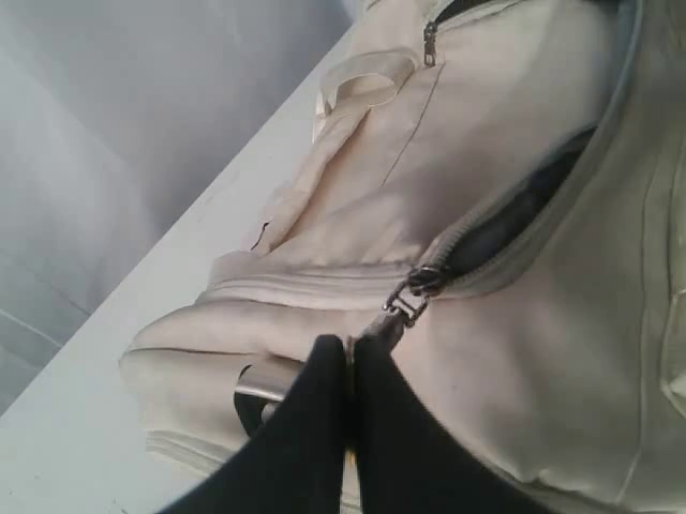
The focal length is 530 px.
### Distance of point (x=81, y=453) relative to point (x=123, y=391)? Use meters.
Close to 0.056 m.

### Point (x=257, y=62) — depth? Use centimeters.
73.6 cm or so.

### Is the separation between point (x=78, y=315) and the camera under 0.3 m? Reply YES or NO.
NO

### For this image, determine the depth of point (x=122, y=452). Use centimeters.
41.8 cm or so.

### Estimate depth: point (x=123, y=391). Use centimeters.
Close to 46.7 cm.

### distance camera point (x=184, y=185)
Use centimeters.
It's about 69.4 cm away.

